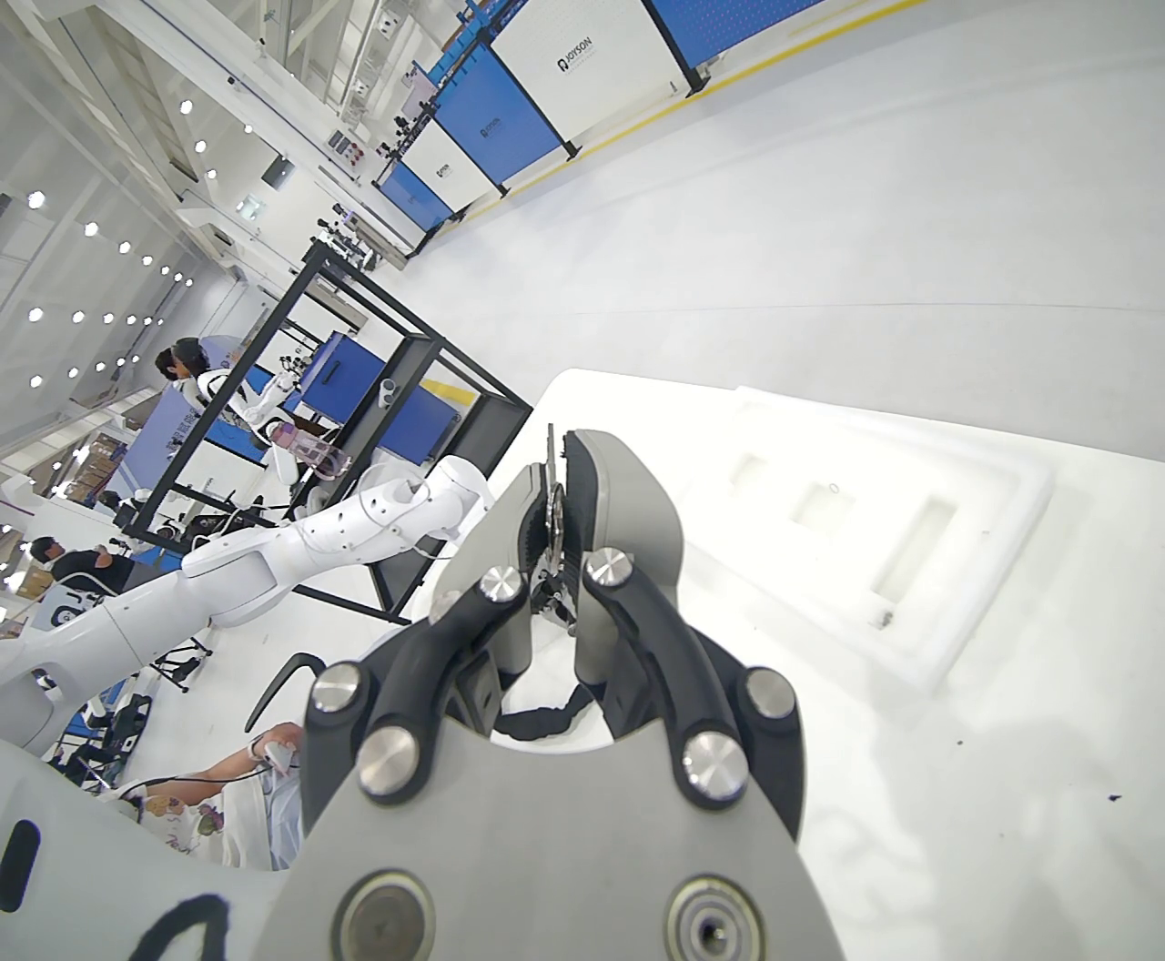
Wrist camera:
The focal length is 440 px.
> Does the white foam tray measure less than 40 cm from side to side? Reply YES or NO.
YES
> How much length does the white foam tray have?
30.3 cm
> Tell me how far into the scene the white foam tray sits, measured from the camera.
38.7 cm
